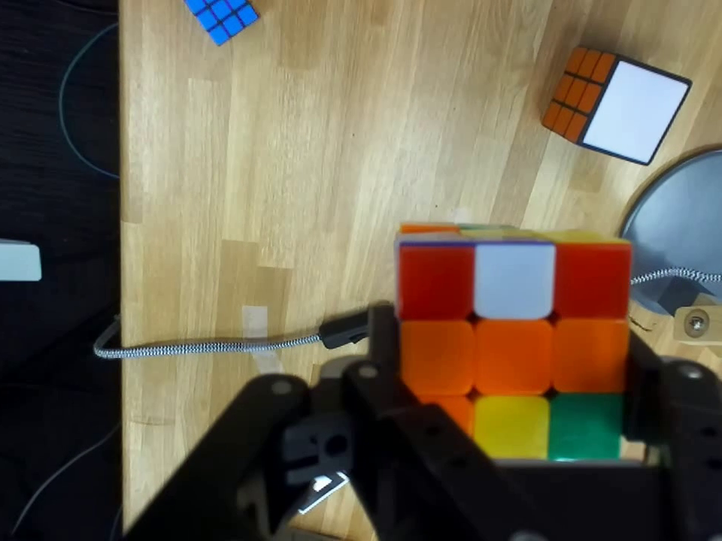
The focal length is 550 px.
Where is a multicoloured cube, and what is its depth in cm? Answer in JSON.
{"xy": [511, 294], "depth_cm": 13.6}
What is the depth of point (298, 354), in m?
0.43
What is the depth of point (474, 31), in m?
0.35
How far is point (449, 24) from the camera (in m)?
0.35
